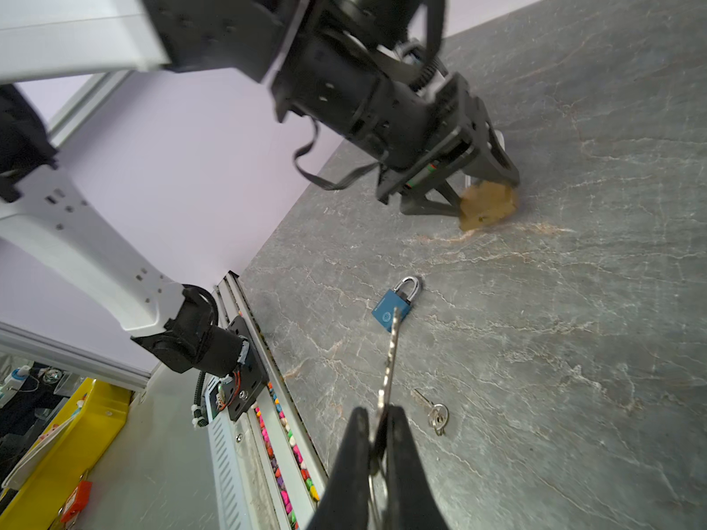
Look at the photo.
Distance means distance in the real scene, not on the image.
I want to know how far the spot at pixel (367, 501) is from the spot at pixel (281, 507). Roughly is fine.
318 mm
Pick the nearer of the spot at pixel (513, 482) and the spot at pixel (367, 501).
the spot at pixel (367, 501)
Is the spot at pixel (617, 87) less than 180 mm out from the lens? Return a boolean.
false
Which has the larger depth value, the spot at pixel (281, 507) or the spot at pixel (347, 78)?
the spot at pixel (281, 507)
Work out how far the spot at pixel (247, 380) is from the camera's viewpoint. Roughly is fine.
449 mm
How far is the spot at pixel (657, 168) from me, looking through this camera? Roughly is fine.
224 mm
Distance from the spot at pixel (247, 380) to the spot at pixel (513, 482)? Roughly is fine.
363 mm
